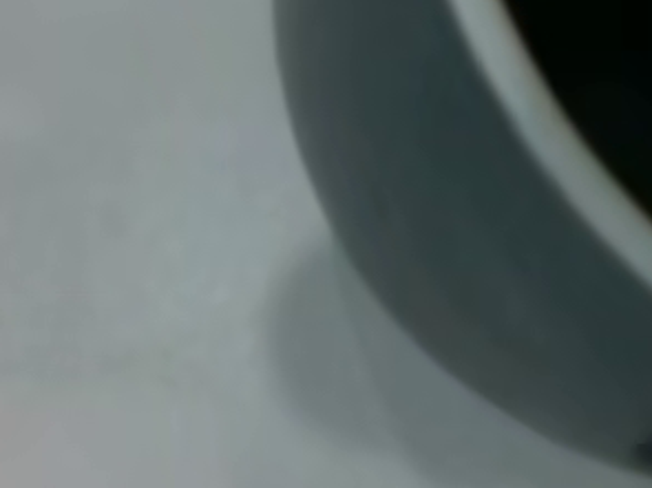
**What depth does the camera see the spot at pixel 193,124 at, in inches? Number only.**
6.4

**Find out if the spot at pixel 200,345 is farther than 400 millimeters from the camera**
No.

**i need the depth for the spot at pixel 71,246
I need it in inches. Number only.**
6.3

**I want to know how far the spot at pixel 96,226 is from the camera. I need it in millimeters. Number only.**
161

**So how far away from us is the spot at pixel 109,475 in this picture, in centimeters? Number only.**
16.0

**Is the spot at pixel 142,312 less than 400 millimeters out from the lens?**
Yes.

